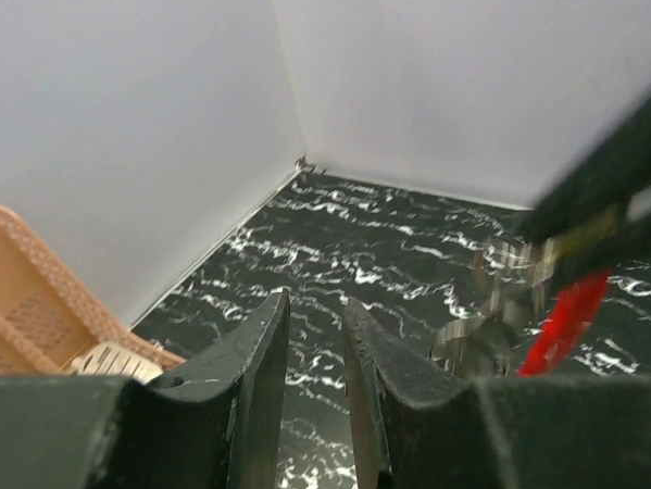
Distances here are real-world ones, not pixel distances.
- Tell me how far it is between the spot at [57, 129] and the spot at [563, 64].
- About 683 mm, straight-line.
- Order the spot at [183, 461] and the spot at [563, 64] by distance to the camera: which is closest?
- The spot at [183, 461] is the nearer one.
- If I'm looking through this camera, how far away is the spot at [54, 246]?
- Roughly 583 mm from the viewpoint.
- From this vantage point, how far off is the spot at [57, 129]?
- Depth: 553 mm.
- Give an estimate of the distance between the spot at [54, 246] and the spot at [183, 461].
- That's roughly 642 mm.
